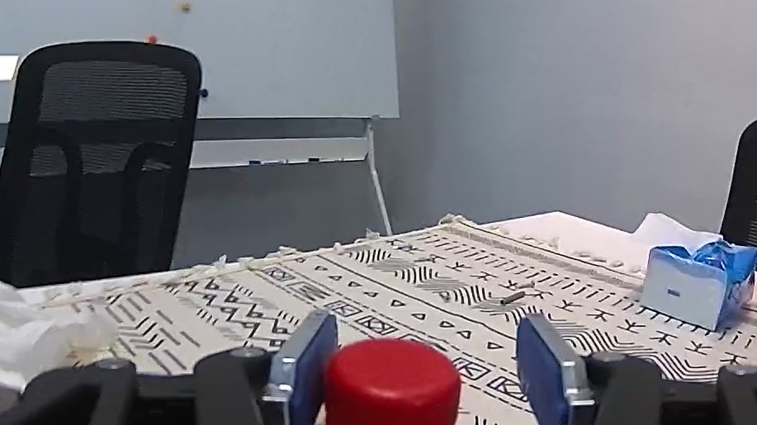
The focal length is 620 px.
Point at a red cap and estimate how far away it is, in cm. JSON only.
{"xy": [390, 395], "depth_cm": 11.1}
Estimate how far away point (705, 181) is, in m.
1.600
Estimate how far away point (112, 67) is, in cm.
93.0
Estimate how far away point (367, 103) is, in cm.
218.8
